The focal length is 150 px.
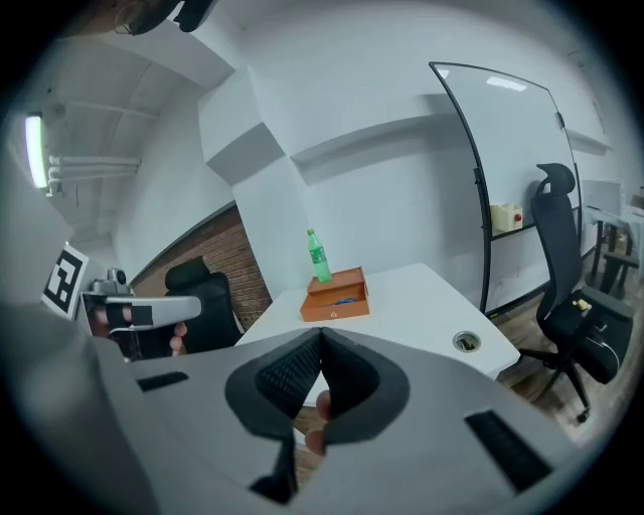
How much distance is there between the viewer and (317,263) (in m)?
0.641

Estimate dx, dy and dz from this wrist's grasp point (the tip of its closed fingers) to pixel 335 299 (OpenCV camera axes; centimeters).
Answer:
(6.9, 13.0, 51.3)

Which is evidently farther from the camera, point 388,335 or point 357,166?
point 357,166

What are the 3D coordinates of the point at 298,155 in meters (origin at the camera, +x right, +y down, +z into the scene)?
(-0.121, -0.542, 0.726)

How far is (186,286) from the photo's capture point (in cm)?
79.7

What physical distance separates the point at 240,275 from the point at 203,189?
2.479 feet

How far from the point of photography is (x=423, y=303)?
41.8cm

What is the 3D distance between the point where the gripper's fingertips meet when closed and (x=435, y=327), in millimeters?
390

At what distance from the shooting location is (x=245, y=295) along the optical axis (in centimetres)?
127.8

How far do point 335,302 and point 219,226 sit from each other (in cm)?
114.2

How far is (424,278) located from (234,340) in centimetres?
113.4

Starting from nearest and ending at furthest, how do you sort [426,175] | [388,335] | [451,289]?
[388,335] < [451,289] < [426,175]

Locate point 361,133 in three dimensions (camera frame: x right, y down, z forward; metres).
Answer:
(0.210, -0.631, 0.641)

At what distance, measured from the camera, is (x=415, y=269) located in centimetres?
65.0

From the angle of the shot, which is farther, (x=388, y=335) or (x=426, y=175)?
(x=426, y=175)

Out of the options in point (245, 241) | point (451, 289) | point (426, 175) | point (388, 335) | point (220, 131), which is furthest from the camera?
point (245, 241)

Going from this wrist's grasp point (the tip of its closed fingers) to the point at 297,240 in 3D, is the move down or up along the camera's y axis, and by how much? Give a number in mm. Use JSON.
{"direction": "up", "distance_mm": 133}

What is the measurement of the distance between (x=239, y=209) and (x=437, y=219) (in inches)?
46.83

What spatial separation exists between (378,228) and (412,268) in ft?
1.013

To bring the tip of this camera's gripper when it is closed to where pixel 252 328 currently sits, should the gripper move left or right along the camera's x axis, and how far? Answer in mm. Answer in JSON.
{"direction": "left", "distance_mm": 285}

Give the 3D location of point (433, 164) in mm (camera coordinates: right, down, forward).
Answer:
(651, -531, 682)

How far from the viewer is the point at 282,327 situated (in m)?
0.536

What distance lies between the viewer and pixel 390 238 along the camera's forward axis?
0.864 metres

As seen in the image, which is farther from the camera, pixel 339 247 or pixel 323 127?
pixel 339 247

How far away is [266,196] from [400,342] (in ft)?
2.832

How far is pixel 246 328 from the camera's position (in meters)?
1.419

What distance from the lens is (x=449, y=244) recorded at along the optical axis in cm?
78.2
